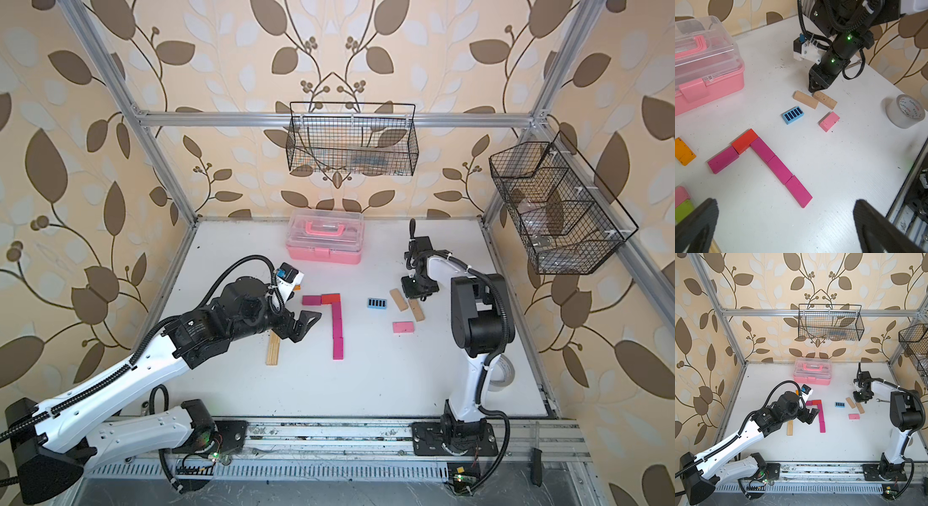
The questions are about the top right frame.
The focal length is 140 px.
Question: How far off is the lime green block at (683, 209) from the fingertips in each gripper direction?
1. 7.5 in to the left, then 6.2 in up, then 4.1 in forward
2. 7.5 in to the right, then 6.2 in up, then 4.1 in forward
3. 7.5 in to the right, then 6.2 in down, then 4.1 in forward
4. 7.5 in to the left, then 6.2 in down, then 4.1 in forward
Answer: 4.

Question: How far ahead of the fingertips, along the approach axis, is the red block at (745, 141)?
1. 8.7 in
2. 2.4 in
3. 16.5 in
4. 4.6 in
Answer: 1.

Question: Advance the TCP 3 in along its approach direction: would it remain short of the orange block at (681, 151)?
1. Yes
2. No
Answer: 1.

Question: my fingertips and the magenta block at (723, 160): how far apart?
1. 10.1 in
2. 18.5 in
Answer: 1.

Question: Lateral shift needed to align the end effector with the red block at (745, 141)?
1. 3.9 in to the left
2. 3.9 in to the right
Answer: 1.

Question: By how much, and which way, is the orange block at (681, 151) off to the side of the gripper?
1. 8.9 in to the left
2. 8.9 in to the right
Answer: 1.

